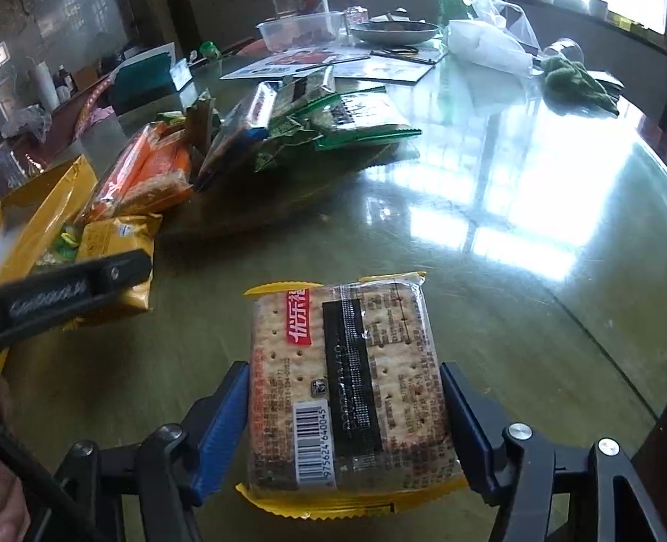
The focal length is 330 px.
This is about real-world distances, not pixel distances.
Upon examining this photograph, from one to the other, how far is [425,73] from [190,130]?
0.297 metres

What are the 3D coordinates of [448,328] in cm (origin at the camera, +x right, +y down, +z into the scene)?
(6.0, 3.0, 16.2)

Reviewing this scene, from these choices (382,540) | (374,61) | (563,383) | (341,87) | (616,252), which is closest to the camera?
(382,540)

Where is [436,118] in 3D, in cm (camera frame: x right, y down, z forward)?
(10.1, -15.2, 29.0)

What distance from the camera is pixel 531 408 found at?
0.415ft

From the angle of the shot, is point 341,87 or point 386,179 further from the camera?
point 341,87

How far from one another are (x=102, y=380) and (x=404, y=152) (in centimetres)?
29.2

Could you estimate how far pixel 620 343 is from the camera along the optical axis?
0.433 feet

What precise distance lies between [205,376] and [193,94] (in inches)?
18.96

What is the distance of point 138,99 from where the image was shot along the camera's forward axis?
45.6 cm

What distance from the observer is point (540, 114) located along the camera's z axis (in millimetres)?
292

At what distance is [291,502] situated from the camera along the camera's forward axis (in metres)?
0.085

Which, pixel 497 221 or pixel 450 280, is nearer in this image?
pixel 450 280

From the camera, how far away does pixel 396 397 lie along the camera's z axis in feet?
0.324

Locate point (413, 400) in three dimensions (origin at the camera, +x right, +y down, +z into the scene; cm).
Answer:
(2.6, 4.1, 9.7)

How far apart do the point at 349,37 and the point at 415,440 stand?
688 mm

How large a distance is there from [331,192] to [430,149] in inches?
3.84

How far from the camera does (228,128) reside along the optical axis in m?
0.226

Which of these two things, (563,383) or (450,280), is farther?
(450,280)

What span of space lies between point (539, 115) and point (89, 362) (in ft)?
1.604

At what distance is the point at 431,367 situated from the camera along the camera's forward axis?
103mm

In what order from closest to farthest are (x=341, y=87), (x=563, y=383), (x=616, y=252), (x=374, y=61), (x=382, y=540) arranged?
(x=382, y=540)
(x=563, y=383)
(x=616, y=252)
(x=341, y=87)
(x=374, y=61)

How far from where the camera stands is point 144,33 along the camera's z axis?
118.7 centimetres
